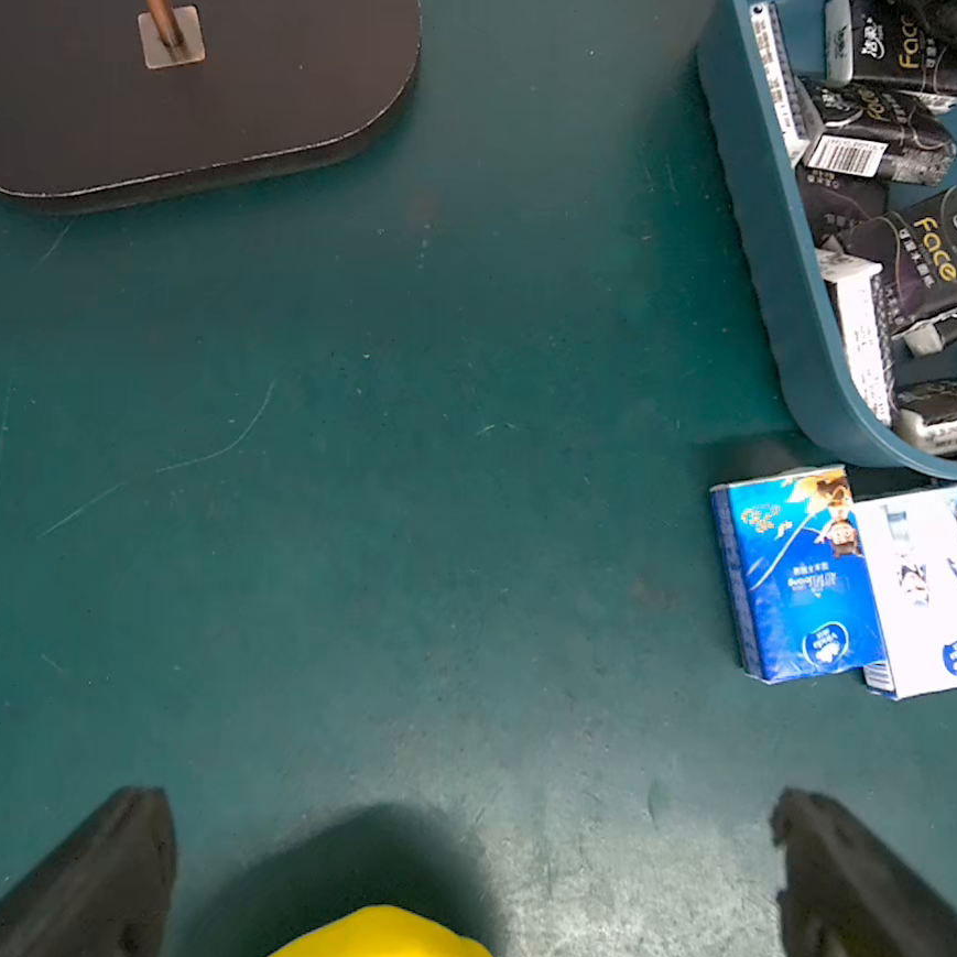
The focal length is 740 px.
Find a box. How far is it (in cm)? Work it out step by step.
Position in the image: (783, 520)
Edges: (730, 588), (864, 562)
Size in the image = sqrt((864 - 730)**2 + (588 - 562)**2) = 136 px
Actual size ~ 5.4 cm
Distance from the camera = focal length * actual size / size in the image = 740 * 5.4 / 136 = 29.4 cm
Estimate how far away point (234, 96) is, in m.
0.315
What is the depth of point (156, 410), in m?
0.306
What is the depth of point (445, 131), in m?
0.337
